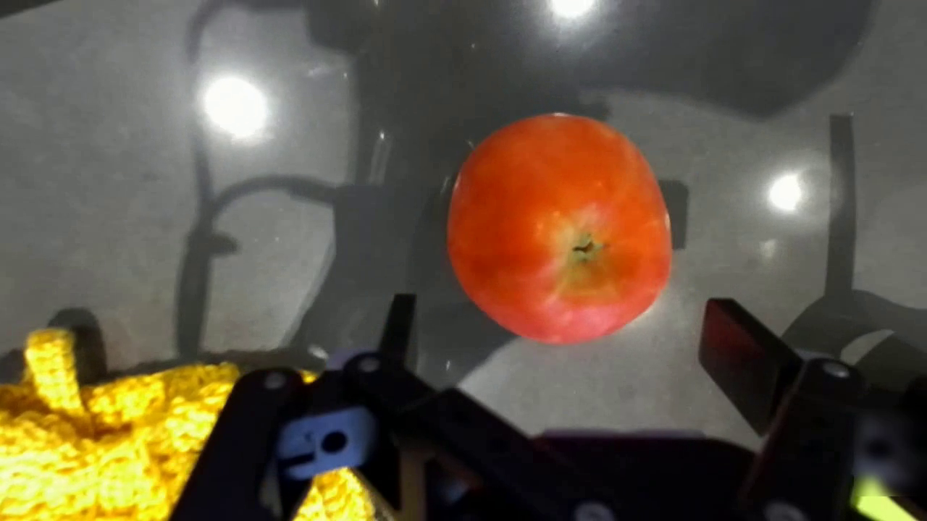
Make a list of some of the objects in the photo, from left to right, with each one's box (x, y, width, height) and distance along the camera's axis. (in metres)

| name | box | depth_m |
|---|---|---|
| yellow-green object | [0, 329, 373, 192] | 0.210 |
| red tomato | [448, 114, 223, 230] | 0.164 |

